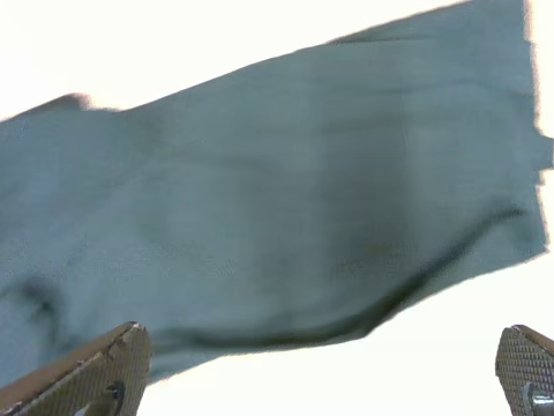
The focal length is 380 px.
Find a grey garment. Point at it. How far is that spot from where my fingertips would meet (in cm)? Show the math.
Where the fingertips would meet: at (322, 344), depth ≈ 9.5 cm
Grey garment: at (242, 214), depth ≈ 30.2 cm
Forward = object depth - fingertip depth = 30.2 - 9.5 = 20.7 cm
Right of the fingertips ≈ -6.5 cm
Down from the fingertips ≈ -2.8 cm
Distance = √(forward² + right² + down²) = √(20.7² + (-6.5)² + (-2.8)²) = 21.9 cm
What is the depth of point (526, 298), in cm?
32.3
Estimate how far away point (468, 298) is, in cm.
32.0
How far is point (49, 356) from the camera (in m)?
0.280
